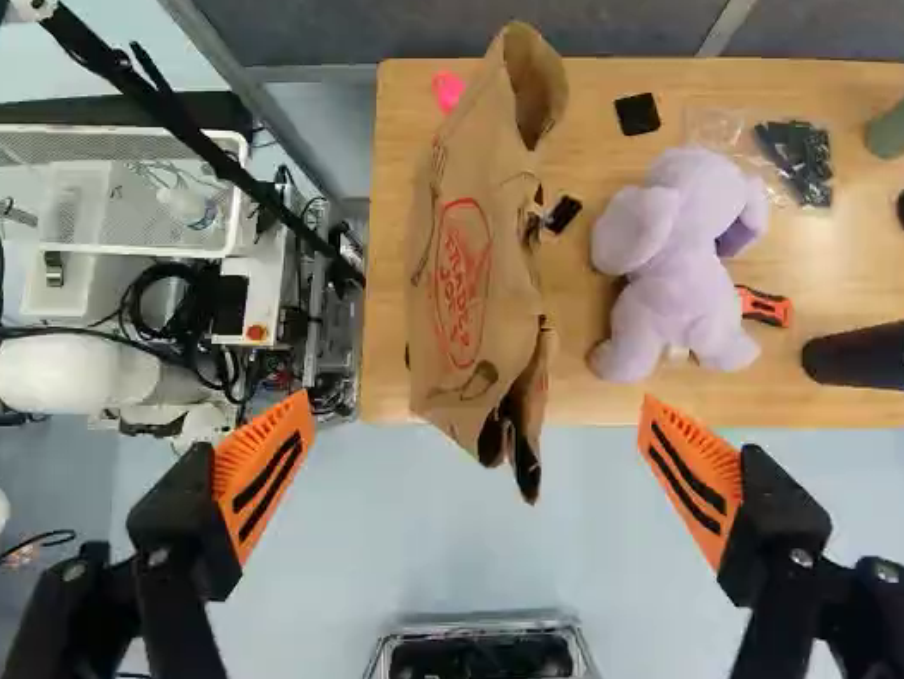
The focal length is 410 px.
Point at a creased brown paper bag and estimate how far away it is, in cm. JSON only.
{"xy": [470, 232], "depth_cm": 43.5}
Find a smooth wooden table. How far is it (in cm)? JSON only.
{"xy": [848, 256], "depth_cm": 62.1}
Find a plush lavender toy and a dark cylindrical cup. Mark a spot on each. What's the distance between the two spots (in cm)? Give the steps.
Plush lavender toy: at (684, 256), depth: about 49.9 cm
Dark cylindrical cup: at (882, 358), depth: about 46.4 cm
Gap across the image: about 24.7 cm
Depth gap = 49.9 - 46.4 = 3.5 cm
Straight-line distance = sqrt(gap across the image^2 + depth gap^2) = sqrt(24.7^2 + 3.5^2) = 24.9 cm
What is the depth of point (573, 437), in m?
1.245
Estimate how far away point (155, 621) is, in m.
0.090
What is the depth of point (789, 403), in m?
0.594
